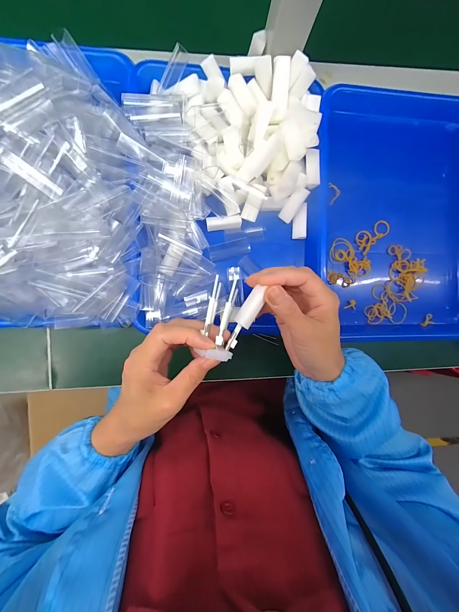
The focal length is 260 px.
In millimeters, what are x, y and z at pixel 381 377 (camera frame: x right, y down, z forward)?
(165, 78, 286)

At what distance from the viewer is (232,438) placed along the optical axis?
280mm

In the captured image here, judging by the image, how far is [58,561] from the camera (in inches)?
6.99

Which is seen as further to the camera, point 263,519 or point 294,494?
point 294,494

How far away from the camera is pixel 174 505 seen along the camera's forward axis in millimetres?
209

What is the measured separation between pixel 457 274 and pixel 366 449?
30.2 cm

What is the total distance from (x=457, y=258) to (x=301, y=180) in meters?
0.272

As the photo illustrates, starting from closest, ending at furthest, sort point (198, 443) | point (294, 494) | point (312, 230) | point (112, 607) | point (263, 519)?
point (112, 607) < point (263, 519) < point (294, 494) < point (198, 443) < point (312, 230)

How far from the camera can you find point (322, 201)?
1.112 ft

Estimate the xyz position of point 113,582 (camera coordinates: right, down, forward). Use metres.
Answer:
(-0.072, 0.173, 0.164)

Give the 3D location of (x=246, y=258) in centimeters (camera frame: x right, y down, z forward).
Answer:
(2.3, -6.5, 35.7)

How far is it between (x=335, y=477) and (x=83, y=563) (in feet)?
0.642

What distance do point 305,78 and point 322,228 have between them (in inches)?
7.14

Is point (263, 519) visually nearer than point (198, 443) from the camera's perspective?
Yes

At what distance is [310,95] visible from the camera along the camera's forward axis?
332mm

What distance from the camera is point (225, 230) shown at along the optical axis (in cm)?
35.0

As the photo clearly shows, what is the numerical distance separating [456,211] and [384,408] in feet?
1.074

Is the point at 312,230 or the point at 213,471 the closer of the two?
the point at 213,471

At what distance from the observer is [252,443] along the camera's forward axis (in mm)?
278

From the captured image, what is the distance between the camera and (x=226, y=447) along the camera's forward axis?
267 millimetres

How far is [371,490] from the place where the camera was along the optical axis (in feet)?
0.856

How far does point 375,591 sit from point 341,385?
0.482ft

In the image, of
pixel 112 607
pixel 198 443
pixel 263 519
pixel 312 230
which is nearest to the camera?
pixel 112 607
